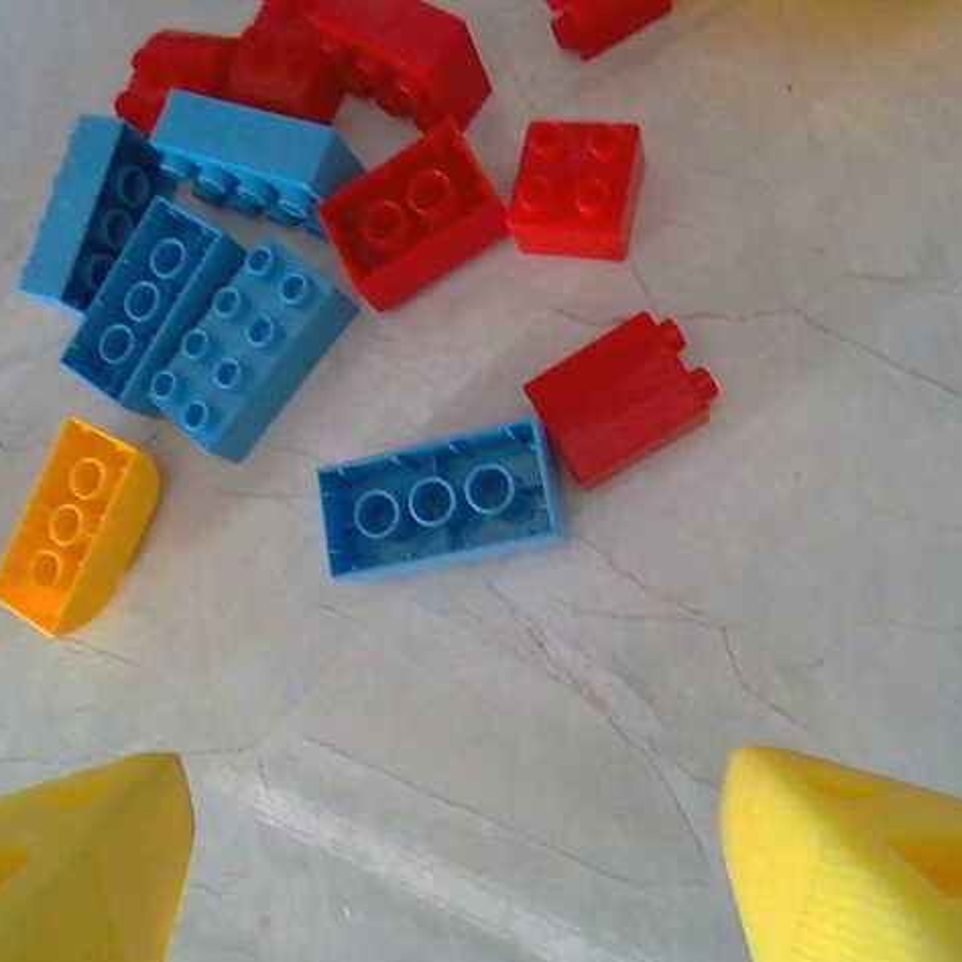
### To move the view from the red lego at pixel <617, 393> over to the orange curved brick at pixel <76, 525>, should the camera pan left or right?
left

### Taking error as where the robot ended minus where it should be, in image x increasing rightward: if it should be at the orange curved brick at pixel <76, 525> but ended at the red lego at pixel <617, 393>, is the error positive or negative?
positive

